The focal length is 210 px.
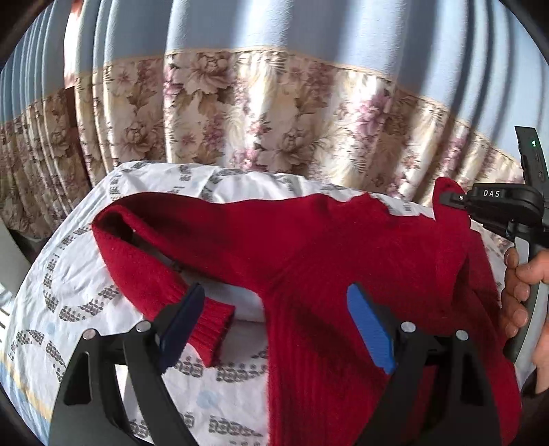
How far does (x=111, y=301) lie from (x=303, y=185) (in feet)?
1.12

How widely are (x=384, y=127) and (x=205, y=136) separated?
524 mm

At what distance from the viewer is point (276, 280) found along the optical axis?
204mm

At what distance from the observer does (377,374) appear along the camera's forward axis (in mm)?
139

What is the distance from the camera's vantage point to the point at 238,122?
49.5cm

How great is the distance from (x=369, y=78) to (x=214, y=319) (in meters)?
0.51

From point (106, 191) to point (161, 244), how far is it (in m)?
0.24

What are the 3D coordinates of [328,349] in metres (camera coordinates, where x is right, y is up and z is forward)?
(0.046, -0.107, 0.156)

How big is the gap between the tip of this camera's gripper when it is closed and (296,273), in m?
0.09

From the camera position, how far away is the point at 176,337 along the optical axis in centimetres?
7.3

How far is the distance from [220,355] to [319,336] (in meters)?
0.09

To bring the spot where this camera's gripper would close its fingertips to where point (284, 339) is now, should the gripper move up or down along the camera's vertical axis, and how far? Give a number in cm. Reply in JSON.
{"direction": "down", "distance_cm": 6.1}

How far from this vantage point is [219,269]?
19.7cm

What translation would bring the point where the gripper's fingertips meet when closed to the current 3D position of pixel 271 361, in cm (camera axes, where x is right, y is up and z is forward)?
(-0.3, -7.6, 1.6)

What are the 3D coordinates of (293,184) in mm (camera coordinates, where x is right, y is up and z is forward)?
(33, 75, 372)

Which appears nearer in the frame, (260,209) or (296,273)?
(296,273)

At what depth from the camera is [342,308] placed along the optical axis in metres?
0.19

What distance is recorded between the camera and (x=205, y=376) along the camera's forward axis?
13.8 cm

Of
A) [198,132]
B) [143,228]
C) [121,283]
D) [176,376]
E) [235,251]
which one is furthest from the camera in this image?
[198,132]

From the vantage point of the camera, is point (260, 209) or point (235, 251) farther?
point (260, 209)

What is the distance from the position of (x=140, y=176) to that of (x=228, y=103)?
1.011ft

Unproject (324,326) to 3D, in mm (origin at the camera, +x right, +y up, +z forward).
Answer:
(45, -91, 173)

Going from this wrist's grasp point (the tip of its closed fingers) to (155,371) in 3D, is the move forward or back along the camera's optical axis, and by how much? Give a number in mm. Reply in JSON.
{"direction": "back", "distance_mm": 83}

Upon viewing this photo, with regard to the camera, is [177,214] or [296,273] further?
[177,214]

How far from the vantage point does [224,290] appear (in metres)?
0.20

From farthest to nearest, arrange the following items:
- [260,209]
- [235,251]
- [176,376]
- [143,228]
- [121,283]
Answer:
[260,209] → [235,251] → [143,228] → [121,283] → [176,376]

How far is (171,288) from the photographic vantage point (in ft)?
0.53
